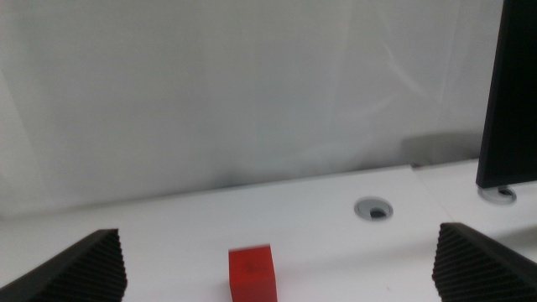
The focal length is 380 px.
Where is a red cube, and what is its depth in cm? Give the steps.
Position in the image: (252, 273)
Edge pixels: (229, 277), (274, 272)
Apparent span = sqrt((274 - 229)**2 + (277 - 272)**2) = 45 px
Actual span ~ 4.9 cm
Depth = focal length * actual span / apparent span = 380 * 4.9 / 45 = 41.4 cm
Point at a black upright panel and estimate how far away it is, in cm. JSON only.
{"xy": [513, 92], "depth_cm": 39.8}
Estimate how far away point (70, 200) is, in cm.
61.6
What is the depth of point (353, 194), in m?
0.601
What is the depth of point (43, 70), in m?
0.506
